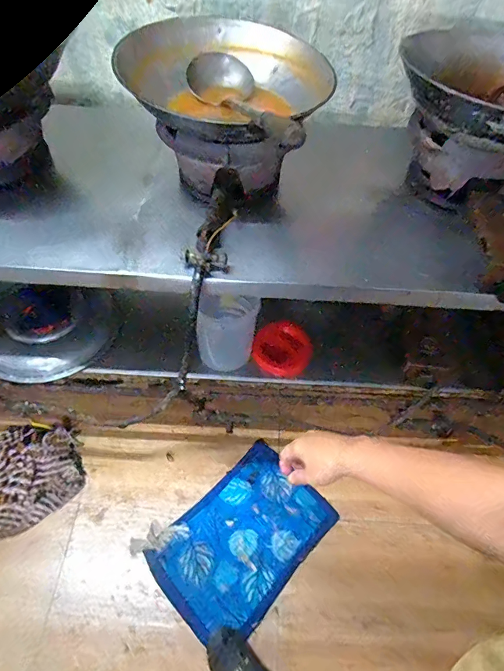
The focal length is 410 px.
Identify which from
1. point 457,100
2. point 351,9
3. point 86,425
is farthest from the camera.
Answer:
point 86,425

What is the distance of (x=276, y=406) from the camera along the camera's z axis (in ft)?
3.857

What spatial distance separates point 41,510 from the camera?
1.226 m

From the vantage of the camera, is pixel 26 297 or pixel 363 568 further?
pixel 363 568

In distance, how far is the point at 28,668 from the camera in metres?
1.033

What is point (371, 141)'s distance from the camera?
132.3 centimetres

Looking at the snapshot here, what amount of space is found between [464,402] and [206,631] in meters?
0.945

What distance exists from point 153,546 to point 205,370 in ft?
1.783

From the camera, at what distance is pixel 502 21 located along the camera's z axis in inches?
43.36

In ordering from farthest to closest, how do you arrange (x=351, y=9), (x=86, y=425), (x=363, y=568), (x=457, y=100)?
(x=86, y=425)
(x=363, y=568)
(x=351, y=9)
(x=457, y=100)

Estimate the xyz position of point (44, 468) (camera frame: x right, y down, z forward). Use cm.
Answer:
(-66.4, 42.7, 130.0)

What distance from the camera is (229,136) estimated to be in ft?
2.405

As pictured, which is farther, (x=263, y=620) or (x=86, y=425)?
(x=86, y=425)

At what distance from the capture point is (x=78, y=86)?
4.078 feet

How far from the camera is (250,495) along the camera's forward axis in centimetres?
130.2

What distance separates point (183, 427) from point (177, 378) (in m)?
0.368

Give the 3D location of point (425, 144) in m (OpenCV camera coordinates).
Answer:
(0.372, -0.411, 0.874)

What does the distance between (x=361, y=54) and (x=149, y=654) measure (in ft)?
5.623

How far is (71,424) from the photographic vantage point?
138.4 cm

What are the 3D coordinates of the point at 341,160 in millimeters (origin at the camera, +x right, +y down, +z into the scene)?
(302, -588, 1366)

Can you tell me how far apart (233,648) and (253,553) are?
0.227 meters

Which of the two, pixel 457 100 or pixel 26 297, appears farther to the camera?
pixel 26 297

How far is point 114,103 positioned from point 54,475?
1.189 meters
